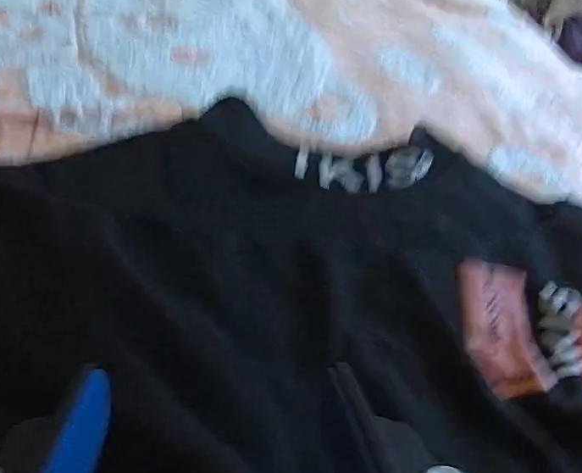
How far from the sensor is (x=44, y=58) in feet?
0.919

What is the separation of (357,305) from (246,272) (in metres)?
0.048

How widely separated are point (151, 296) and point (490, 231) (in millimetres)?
202

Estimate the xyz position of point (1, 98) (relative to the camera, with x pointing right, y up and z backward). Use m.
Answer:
(-0.154, 0.077, -0.244)

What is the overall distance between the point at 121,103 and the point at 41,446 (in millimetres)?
230

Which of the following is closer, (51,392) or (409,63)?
(51,392)

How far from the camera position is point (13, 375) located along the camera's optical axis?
0.445ft

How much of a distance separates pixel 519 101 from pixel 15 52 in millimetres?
443

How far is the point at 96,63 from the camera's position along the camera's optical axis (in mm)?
289

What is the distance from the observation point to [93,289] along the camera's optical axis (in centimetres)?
16.4

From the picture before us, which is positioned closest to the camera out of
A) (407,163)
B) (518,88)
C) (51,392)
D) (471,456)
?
(51,392)

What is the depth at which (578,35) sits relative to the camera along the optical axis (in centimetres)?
130.4

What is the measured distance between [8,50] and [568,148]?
0.470 m

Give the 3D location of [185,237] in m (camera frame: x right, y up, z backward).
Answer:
(-0.041, 0.000, -0.202)

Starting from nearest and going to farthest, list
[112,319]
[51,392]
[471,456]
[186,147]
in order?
1. [51,392]
2. [112,319]
3. [471,456]
4. [186,147]

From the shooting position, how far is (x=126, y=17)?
33.8cm

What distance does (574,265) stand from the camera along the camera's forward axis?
292mm

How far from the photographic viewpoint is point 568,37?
131.4 centimetres

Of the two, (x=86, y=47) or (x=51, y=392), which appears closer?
(x=51, y=392)

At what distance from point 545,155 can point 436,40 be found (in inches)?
6.89

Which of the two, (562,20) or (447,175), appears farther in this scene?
(562,20)

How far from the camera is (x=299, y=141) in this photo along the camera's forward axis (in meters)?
0.301

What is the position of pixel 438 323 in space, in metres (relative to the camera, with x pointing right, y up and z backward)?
(0.064, -0.036, -0.216)
